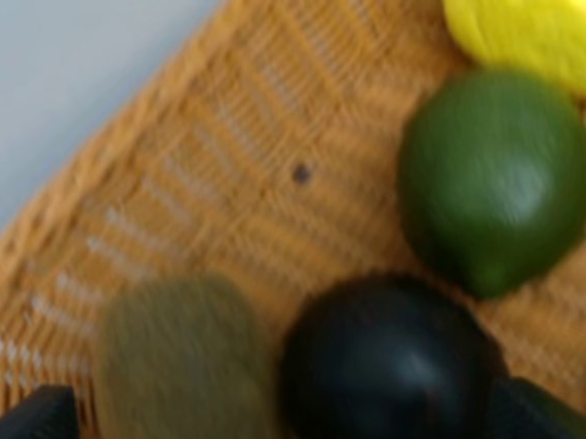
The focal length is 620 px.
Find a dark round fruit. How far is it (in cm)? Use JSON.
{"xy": [386, 378], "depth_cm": 14.3}
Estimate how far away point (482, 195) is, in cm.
15.8
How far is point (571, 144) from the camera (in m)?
0.16
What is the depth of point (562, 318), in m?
0.19
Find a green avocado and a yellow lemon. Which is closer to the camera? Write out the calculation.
Green avocado: pixel (490, 173), depth ≈ 15.9 cm
Yellow lemon: pixel (519, 31), depth ≈ 19.1 cm
Depths: 15.9 < 19.1
Closer to the camera: green avocado
